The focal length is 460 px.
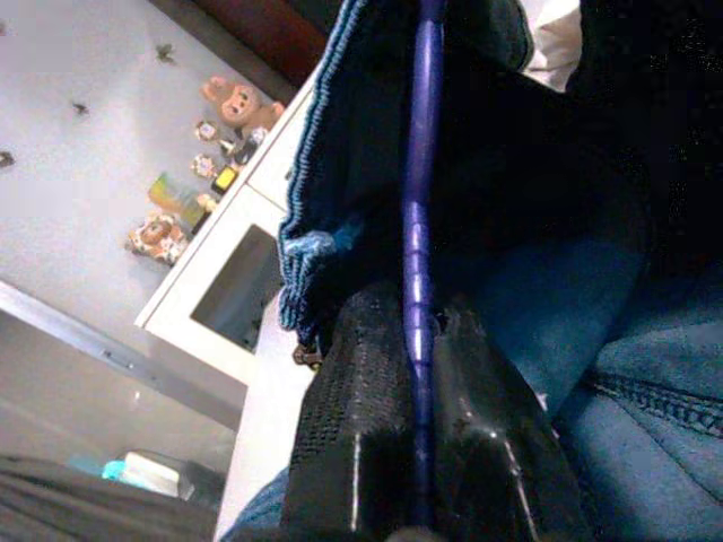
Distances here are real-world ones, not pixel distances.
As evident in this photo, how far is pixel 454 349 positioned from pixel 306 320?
36mm

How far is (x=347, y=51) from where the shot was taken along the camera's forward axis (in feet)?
0.237

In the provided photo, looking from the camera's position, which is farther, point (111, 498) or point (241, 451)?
point (111, 498)

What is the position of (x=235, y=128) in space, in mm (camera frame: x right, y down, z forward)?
(-365, -401, 1261)

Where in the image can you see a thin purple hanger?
(420, 203)

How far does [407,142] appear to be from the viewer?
8.8cm

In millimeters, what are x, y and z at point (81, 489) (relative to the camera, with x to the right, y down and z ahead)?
(-650, 496, 1028)

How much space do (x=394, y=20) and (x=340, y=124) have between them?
20 mm

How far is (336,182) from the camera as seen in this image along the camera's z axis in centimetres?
8.9

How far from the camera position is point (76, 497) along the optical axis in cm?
102.2

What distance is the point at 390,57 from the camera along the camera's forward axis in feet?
0.273

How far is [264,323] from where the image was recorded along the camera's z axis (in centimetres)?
80.7

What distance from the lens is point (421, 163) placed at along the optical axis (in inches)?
3.35

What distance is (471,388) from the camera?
0.062 metres

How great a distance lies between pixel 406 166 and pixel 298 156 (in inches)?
0.81

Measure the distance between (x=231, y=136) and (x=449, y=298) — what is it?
4.316ft

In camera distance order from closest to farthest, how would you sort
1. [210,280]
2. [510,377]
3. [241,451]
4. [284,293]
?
1. [510,377]
2. [284,293]
3. [241,451]
4. [210,280]

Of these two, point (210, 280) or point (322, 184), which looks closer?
point (322, 184)
